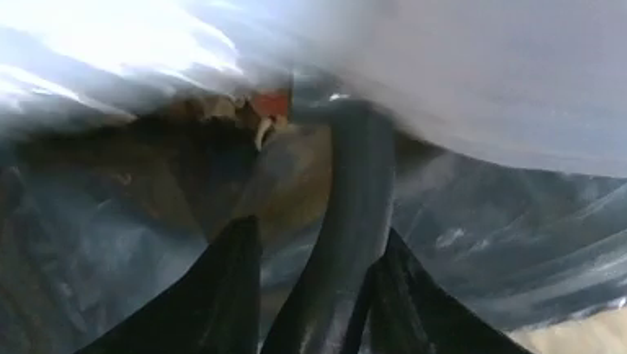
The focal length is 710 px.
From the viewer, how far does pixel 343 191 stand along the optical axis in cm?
12.9

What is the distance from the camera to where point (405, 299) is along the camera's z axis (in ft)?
0.327

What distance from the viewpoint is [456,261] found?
17.0cm

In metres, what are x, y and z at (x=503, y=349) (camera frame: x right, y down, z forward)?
(0.022, 0.020, 0.083)

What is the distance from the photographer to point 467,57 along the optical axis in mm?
132

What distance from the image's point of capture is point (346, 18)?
127 millimetres

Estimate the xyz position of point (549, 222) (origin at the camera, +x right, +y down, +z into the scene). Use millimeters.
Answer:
(53, 10, 159)

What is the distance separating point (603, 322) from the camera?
0.296 meters

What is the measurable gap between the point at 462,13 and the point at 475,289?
0.071 m

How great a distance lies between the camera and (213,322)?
0.091 m

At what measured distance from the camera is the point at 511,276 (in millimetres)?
167

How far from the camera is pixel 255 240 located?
0.428ft

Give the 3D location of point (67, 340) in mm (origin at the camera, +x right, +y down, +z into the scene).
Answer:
(-69, 46, 201)

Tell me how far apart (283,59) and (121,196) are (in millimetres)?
99
